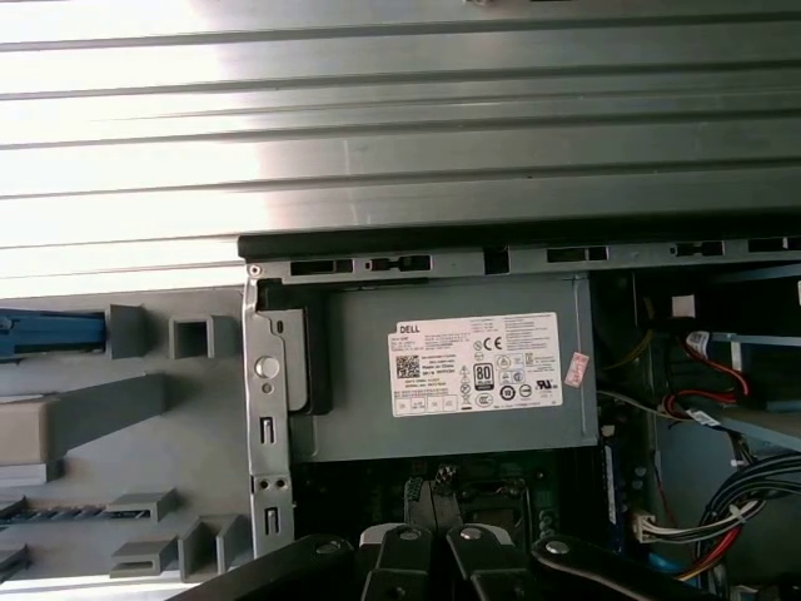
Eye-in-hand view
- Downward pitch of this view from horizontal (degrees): 86 degrees
